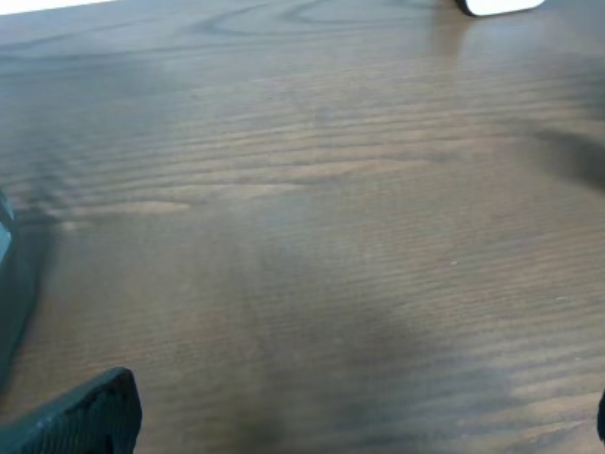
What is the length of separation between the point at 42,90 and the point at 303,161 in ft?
0.79

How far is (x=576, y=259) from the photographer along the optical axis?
0.25 meters

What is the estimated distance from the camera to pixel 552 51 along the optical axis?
39.6 cm

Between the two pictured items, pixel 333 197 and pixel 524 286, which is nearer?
pixel 524 286

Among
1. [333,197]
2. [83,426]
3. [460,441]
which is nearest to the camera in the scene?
[83,426]

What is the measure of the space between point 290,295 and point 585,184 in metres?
0.20

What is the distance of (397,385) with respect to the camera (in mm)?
218

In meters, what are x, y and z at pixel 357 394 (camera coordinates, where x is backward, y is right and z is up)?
(-0.218, 0.025, -0.076)

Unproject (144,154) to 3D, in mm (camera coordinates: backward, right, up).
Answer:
(-351, -109, 51)

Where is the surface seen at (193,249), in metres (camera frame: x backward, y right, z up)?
(-0.288, -0.062, -0.013)

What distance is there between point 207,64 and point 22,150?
0.16 m

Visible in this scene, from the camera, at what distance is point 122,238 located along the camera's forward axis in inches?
11.79

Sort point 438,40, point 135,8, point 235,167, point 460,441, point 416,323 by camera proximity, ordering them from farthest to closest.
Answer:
point 135,8, point 438,40, point 235,167, point 416,323, point 460,441

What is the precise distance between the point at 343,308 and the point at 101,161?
208 mm

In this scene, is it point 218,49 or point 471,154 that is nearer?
point 471,154

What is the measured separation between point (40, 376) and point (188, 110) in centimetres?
21.5

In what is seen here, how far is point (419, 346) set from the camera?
0.23 metres

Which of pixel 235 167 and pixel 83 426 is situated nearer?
pixel 83 426

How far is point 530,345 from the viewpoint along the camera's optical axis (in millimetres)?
221

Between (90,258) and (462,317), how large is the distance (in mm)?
211

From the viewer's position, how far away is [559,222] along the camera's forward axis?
26.8 centimetres

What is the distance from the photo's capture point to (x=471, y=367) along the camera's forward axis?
218 millimetres

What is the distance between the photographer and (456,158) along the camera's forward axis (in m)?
0.32
